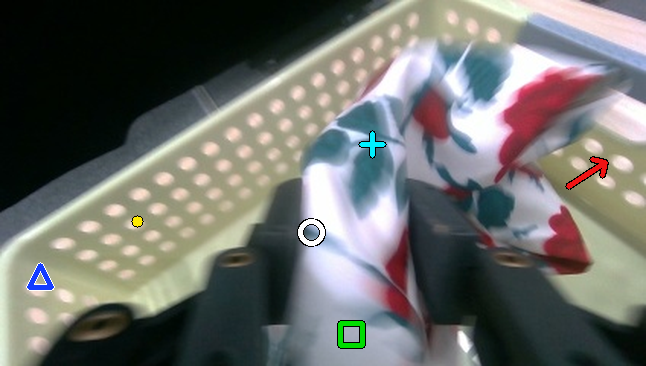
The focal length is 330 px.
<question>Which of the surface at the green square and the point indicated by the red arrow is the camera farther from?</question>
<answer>point indicated by the red arrow</answer>
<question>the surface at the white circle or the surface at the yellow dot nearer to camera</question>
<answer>surface at the white circle</answer>
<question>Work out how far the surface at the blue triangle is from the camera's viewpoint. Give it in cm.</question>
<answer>16.6</answer>
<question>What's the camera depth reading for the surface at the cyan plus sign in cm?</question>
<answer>8.9</answer>
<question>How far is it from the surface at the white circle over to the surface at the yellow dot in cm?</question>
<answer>15.4</answer>
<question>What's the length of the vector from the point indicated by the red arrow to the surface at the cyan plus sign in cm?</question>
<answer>16.2</answer>
